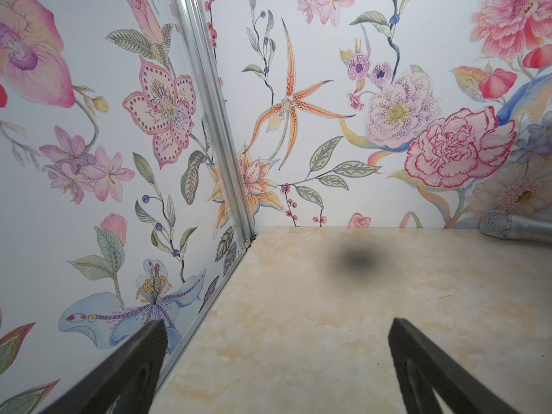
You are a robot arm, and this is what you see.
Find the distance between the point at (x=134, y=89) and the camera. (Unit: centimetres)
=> 34.3 centimetres
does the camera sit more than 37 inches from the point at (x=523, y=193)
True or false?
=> false
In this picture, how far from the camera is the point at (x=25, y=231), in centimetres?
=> 23.6 centimetres
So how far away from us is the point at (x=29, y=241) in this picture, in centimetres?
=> 23.9 centimetres
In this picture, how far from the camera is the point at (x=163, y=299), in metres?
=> 0.388 metres
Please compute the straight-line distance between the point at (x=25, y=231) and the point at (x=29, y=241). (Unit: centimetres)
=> 1.0 centimetres
